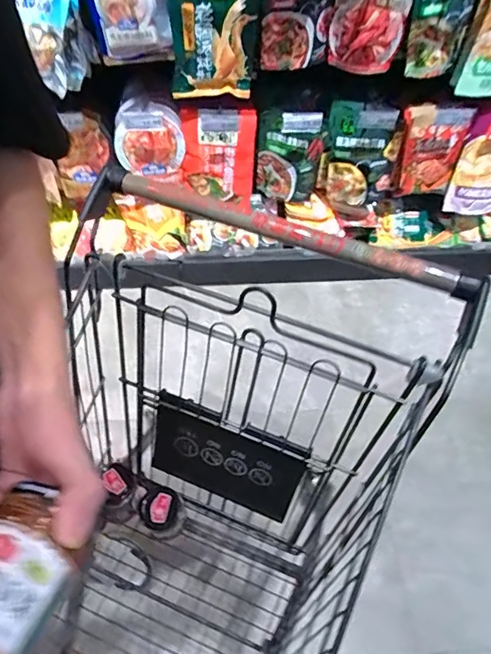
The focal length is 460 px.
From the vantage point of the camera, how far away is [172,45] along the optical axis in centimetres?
103.8

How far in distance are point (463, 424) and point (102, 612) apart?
1042 millimetres

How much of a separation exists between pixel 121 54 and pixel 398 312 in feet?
3.56

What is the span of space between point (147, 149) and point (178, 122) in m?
0.11

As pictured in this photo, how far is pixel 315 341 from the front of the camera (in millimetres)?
500

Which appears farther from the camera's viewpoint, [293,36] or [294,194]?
[294,194]

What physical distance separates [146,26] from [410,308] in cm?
107.7

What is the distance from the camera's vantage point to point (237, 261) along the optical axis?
4.773 feet

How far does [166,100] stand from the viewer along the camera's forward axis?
1.19 m

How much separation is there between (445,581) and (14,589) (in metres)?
1.15

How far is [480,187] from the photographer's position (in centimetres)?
138.2

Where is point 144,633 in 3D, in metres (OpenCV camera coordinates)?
(-0.150, 0.456, 0.681)

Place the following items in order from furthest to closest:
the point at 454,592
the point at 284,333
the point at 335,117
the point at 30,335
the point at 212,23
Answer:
the point at 335,117, the point at 454,592, the point at 212,23, the point at 284,333, the point at 30,335

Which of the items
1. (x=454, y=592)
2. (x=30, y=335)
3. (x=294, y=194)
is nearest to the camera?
(x=30, y=335)

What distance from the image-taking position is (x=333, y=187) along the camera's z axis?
1385 mm

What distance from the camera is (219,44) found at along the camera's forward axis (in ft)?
3.32

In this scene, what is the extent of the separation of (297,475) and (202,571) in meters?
0.27

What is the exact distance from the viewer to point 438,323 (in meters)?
1.47

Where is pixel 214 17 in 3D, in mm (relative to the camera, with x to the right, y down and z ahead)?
(-65, -645, 970)

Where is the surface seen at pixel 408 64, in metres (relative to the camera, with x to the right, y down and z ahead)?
(0.390, -0.630, 1.131)

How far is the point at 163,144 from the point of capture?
1.22 metres

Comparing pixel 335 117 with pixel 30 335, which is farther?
pixel 335 117

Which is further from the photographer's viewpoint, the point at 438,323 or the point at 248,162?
the point at 438,323
